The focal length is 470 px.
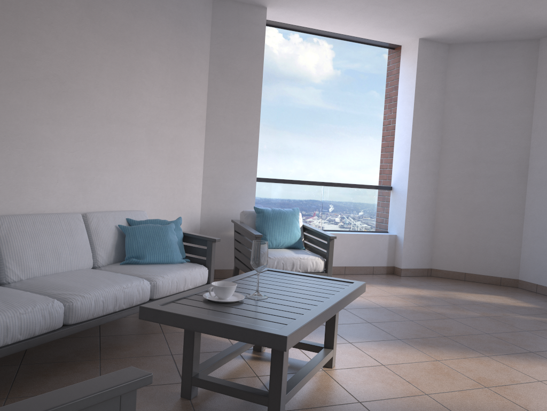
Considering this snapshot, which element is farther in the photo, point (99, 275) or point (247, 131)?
point (247, 131)

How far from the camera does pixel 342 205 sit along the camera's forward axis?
590 centimetres

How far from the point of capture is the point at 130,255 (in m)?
3.35

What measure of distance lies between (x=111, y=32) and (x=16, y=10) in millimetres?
802

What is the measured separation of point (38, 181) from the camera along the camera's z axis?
3140 mm

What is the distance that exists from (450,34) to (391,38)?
0.67 metres

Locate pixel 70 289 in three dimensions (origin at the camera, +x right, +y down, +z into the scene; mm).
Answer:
(-1103, 457, 2570)

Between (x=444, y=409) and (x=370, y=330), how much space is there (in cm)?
122

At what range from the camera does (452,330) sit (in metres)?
3.68

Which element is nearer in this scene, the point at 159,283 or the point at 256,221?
the point at 159,283

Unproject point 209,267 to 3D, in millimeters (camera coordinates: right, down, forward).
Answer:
(-492, 476, 3651)

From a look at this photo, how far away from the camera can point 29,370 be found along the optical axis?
247 centimetres

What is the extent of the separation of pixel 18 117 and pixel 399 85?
14.9 ft

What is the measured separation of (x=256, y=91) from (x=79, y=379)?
11.4ft

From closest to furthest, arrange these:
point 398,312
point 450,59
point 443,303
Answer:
point 398,312, point 443,303, point 450,59

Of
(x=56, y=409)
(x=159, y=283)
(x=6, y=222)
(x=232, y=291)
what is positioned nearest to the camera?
(x=56, y=409)

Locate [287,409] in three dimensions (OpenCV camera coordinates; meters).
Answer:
(0.07, 0.95, 2.22)

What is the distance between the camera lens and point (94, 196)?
359 cm

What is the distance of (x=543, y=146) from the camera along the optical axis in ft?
17.6

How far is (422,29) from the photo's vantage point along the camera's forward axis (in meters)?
5.41

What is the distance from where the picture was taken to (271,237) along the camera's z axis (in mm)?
4563

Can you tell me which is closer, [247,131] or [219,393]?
[219,393]

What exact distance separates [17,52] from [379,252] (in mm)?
4429
